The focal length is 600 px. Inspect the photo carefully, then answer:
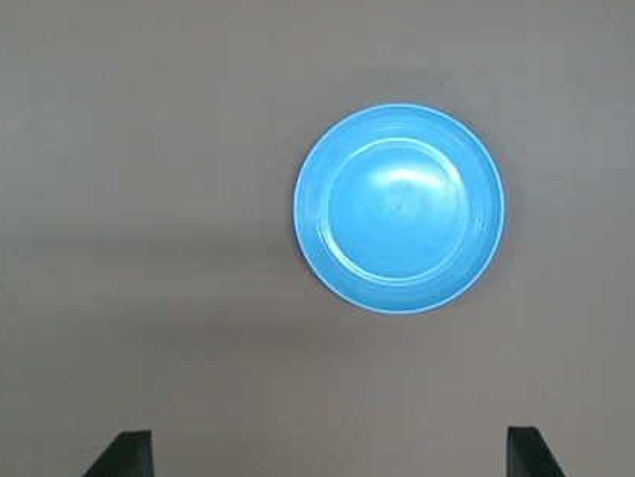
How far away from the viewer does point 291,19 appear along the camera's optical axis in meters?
0.575

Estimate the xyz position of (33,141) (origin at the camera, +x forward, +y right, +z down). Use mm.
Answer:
(612, -279, -96)

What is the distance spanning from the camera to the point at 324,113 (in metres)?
0.579

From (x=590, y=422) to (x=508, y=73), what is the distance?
1.156 ft

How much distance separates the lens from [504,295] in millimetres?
575

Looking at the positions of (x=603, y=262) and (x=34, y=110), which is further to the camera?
(x=34, y=110)

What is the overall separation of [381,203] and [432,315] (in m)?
0.121

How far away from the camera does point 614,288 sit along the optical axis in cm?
56.3

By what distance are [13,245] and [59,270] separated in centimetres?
5.3

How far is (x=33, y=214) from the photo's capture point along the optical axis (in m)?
0.618

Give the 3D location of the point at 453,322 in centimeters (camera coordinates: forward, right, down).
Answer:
(58.2, 13.4, 8.3)

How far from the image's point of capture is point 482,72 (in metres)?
0.560

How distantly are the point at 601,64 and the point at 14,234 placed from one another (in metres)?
0.600

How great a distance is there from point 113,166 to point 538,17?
43.7 cm

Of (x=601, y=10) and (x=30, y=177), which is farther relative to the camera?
(x=30, y=177)

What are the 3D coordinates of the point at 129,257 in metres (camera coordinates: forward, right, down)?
(0.611, -0.185, 0.019)

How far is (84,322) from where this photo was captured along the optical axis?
0.622 m

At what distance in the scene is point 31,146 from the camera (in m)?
0.613

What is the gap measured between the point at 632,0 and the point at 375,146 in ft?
0.928

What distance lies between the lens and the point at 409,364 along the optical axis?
0.590 meters

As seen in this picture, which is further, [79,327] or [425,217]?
[79,327]
